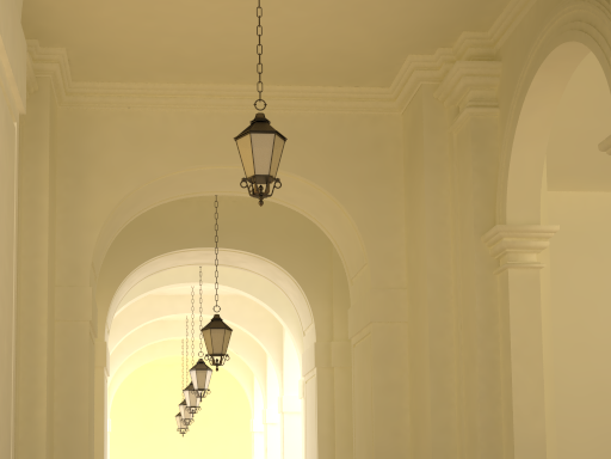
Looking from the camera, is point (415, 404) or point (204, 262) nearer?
point (415, 404)

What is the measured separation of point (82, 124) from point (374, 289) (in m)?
4.28

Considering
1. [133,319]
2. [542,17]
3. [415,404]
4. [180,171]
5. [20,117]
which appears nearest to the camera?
[542,17]

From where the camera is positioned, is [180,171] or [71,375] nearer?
[71,375]

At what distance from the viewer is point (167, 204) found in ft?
59.4

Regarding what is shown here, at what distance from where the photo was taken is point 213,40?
12.5 metres

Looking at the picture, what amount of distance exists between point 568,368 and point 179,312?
37.5 feet

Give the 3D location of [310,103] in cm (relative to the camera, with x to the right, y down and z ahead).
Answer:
(5, -159, 1396)

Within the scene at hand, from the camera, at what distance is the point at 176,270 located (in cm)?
2315

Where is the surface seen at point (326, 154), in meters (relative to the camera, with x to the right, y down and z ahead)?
(0.26, -0.94, 13.93)

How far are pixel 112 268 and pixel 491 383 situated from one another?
26.6 feet

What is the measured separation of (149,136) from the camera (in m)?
13.6

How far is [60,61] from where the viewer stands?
12591 mm

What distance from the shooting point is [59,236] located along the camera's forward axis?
1315 cm

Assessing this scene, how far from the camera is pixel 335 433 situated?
1744 cm

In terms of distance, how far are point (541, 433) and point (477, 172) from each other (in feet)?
9.91

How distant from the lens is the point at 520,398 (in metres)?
11.3

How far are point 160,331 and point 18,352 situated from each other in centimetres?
1895

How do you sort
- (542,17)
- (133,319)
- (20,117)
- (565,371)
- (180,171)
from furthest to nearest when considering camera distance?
(133,319) > (565,371) > (180,171) > (20,117) > (542,17)

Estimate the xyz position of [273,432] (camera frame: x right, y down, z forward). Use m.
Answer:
(-0.89, 5.87, 30.11)

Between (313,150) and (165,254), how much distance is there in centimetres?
491

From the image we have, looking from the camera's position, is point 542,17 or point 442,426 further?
point 442,426

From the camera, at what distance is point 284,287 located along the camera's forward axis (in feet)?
62.4
